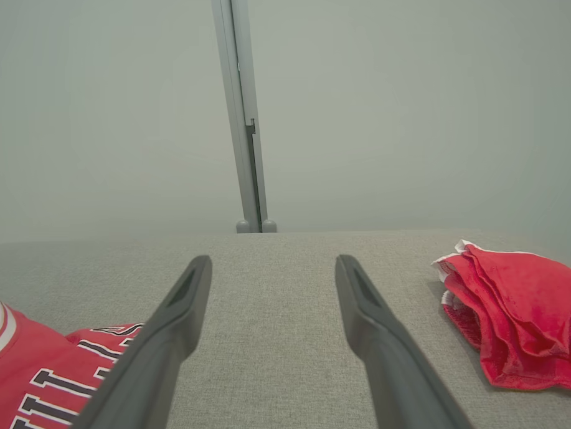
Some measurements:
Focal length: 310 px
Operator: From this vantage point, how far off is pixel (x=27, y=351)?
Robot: 23.5 centimetres
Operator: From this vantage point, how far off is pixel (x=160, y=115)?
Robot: 74.5 centimetres
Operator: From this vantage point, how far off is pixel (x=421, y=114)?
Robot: 70.7 centimetres
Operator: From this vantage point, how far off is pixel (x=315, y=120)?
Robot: 72.8 centimetres
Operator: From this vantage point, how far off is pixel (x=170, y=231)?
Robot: 87.8 centimetres
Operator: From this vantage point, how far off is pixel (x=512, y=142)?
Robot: 71.7 centimetres
